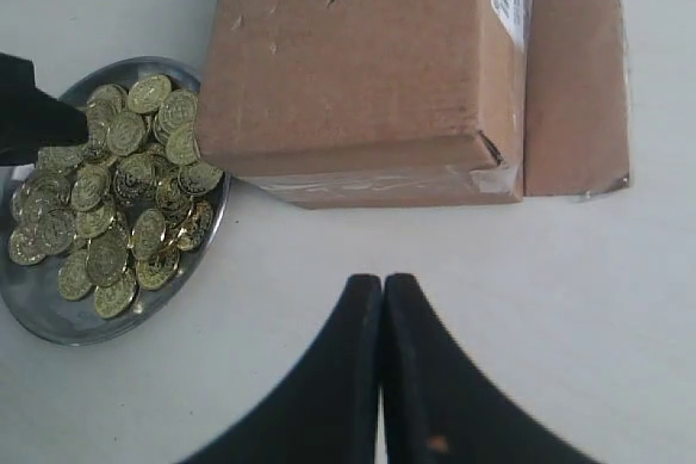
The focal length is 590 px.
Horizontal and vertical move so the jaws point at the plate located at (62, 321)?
left: 20.8cm and down: 17.0cm
